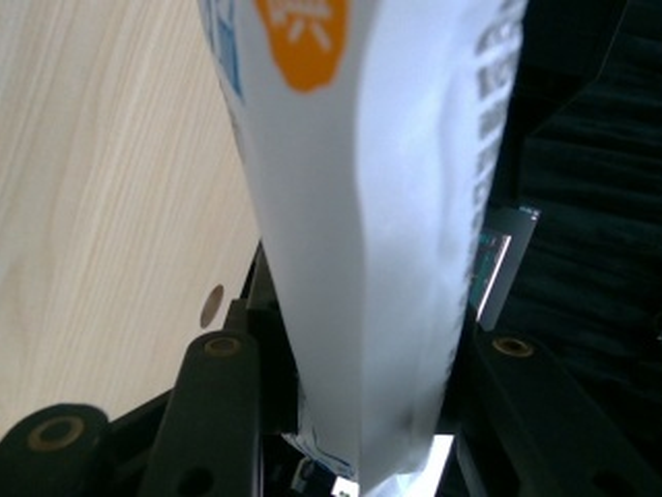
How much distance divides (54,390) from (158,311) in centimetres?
10.3

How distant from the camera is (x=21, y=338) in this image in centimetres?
21.5

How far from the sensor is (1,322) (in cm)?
19.9

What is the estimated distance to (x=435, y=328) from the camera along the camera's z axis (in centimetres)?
6.2

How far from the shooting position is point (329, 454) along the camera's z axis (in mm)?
80

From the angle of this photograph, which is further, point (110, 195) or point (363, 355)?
point (110, 195)

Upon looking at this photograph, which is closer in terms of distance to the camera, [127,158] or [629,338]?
[127,158]

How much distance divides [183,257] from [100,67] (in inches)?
7.15

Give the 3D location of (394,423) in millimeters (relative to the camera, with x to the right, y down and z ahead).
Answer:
(10, 28, 72)

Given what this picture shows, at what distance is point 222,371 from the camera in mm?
66

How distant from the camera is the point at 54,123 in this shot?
19.0 centimetres

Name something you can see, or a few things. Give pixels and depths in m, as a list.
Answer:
- pouch (363, 208): 0.049 m

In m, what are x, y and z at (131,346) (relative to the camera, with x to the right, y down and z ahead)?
(-0.150, 0.074, 0.328)

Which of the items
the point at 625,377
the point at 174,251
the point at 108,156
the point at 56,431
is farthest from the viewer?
the point at 625,377

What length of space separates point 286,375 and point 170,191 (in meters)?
0.255

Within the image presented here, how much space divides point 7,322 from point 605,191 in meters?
1.873

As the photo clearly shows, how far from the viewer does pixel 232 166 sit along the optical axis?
393 mm

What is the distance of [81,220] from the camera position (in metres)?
0.228
